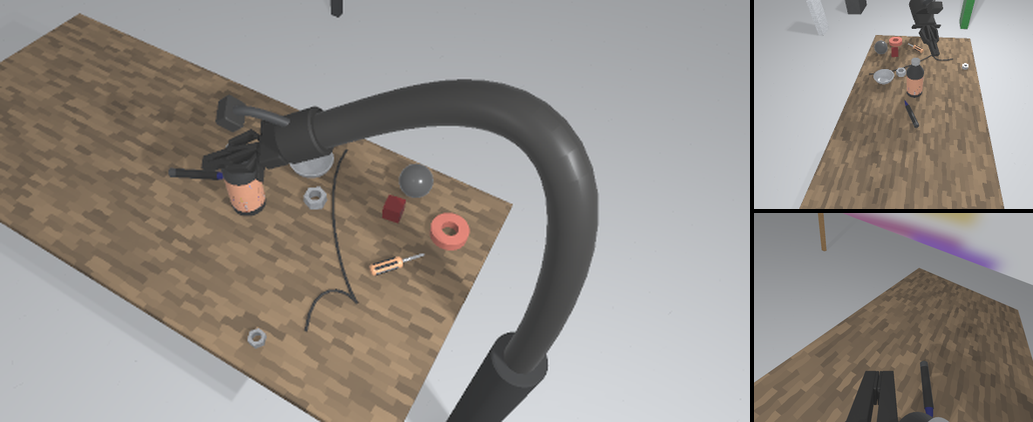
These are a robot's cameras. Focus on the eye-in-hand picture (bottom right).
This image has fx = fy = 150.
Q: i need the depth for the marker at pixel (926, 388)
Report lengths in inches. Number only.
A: 11.4
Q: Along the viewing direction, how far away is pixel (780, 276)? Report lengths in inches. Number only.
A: 61.3
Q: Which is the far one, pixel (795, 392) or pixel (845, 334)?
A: pixel (845, 334)
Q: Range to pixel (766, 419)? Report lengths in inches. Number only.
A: 8.6
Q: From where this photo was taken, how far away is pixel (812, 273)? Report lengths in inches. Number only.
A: 68.2
